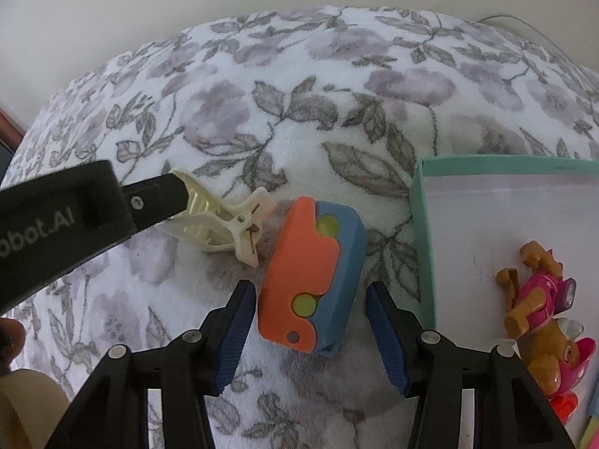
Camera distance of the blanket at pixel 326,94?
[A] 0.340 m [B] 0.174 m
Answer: B
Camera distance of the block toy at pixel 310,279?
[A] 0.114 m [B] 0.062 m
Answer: A
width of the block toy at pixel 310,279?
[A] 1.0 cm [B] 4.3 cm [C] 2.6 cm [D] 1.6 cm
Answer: B
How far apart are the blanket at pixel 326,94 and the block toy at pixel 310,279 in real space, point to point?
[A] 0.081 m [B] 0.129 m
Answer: B
